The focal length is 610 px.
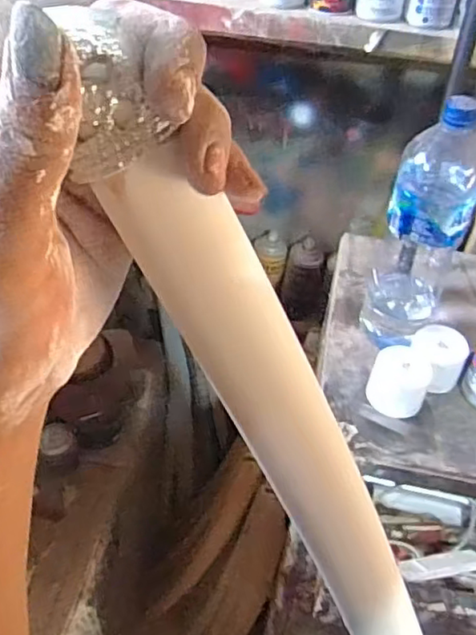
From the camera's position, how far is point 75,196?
0.184m

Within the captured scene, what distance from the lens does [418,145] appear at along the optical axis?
611 mm

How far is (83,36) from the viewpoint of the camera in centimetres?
14.7

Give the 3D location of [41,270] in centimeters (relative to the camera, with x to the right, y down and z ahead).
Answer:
(-5.0, -1.2, 15.5)

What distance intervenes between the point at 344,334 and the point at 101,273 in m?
0.634

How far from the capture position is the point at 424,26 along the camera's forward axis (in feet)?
2.575

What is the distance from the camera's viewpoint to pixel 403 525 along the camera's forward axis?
0.704 m

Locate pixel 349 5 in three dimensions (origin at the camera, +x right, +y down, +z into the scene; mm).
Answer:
(148, -415, 799)

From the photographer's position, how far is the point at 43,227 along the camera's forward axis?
0.153 m

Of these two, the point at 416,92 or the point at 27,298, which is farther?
the point at 416,92

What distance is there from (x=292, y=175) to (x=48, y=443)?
2.079 ft

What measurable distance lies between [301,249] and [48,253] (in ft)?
3.291

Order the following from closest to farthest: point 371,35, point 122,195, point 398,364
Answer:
point 122,195 < point 398,364 < point 371,35

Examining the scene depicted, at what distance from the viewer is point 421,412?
28.78 inches

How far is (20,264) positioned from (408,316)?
691 mm

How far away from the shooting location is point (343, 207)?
3.580 feet

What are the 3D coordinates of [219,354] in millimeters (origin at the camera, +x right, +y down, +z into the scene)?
(-6, 13, 210)

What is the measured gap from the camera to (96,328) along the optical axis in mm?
215

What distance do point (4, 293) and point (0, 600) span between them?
0.144 m

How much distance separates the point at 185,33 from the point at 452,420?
65.6 cm

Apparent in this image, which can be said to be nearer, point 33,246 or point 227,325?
point 33,246

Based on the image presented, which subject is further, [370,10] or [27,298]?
[370,10]

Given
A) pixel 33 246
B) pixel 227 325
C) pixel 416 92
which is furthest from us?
pixel 416 92
